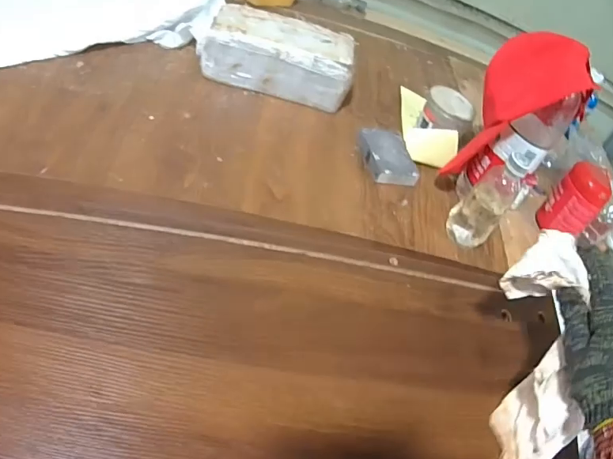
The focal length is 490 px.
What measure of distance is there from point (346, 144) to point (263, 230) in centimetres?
34.3

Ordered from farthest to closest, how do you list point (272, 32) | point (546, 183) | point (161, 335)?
1. point (546, 183)
2. point (272, 32)
3. point (161, 335)

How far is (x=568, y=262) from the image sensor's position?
373 millimetres

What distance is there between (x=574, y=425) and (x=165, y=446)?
365 mm

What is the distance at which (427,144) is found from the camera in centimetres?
76.8

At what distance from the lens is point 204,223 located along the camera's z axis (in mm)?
445

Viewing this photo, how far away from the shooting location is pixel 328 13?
1080 mm

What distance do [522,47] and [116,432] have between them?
2.098ft

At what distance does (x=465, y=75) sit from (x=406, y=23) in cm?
21.0

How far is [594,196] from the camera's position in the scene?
2.264 feet

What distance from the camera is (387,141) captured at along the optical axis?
750 mm

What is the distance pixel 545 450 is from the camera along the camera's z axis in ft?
1.255

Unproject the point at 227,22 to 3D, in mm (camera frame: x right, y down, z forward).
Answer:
(-111, -333, 718)

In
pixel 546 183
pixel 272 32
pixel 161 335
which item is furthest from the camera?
pixel 546 183

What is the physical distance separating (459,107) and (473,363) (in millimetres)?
457

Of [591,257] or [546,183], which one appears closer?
[591,257]

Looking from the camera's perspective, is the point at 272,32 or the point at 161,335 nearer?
the point at 161,335

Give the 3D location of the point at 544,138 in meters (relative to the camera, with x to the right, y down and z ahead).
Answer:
(0.346, -0.138, 0.636)

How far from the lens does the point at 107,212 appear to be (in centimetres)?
42.3

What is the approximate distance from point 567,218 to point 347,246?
0.465m

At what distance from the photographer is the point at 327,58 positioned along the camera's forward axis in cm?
73.3

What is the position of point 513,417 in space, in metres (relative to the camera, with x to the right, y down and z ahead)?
(0.202, 0.165, 0.403)
